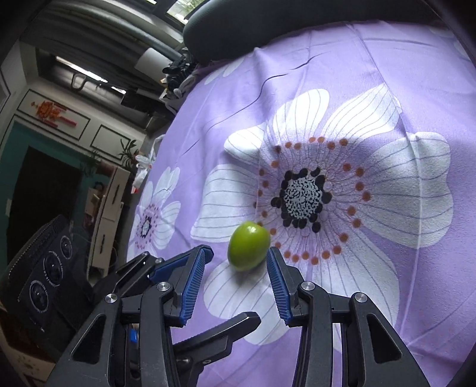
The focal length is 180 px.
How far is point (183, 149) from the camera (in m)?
0.328
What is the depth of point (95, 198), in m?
1.635
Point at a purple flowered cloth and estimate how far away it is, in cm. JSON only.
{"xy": [336, 136], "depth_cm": 11.2}
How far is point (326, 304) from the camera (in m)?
0.064
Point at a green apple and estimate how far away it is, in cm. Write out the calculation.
Location: (250, 241)
Edges: (239, 270), (256, 223)
Size in the image = sqrt((256 - 239)**2 + (270 - 223)**2) = 50 px
Physical size ~ 4.1 cm
Depth = focal length * physical size / size in the image = 180 * 4.1 / 50 = 14.8 cm
